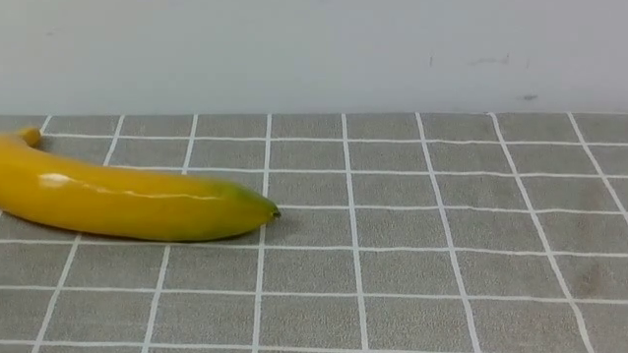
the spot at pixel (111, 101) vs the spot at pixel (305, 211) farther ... The spot at pixel (111, 101)
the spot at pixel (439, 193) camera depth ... 50.6 centimetres
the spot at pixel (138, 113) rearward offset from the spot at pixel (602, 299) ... 16.8 centimetres
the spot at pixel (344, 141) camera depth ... 56.0 centimetres
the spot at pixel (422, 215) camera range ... 48.6 centimetres
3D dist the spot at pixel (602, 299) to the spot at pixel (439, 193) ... 11.4 centimetres
